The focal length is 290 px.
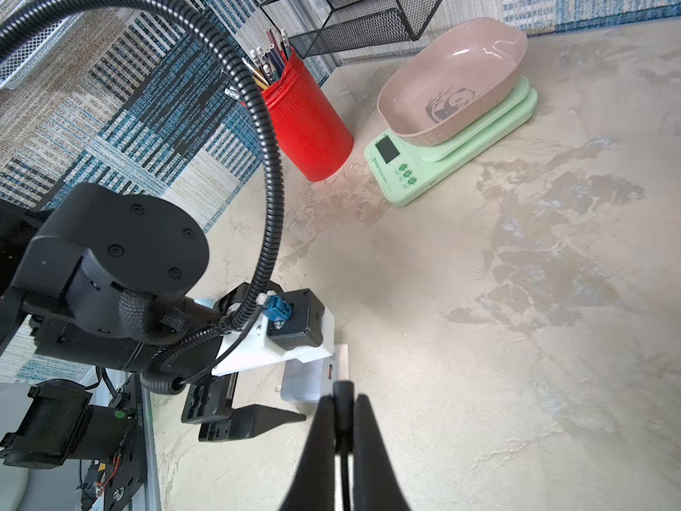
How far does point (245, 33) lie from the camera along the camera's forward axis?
24.52 inches

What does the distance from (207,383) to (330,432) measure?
19.8 cm

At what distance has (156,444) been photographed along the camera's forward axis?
41.0 cm

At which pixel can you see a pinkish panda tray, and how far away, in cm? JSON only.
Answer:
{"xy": [452, 79], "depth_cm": 35.3}

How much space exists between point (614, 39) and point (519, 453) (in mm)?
389

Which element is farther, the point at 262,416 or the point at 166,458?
the point at 166,458

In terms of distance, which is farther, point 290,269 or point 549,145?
point 290,269

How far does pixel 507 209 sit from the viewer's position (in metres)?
0.27

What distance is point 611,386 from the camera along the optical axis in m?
0.18

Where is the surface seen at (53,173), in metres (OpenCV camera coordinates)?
(-0.535, -0.143, 0.547)

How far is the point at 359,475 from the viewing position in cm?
6.6

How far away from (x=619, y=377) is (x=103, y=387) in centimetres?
78.5

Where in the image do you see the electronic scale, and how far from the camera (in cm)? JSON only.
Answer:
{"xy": [427, 174], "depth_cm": 32.4}

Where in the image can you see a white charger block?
(304,383)

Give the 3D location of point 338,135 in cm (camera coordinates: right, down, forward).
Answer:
(-0.3, -17.9, 46.0)

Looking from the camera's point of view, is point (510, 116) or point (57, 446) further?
point (57, 446)

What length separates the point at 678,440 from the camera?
15.3 centimetres

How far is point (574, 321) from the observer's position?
20.3 centimetres

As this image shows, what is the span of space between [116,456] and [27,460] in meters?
0.10

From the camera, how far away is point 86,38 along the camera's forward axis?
504mm
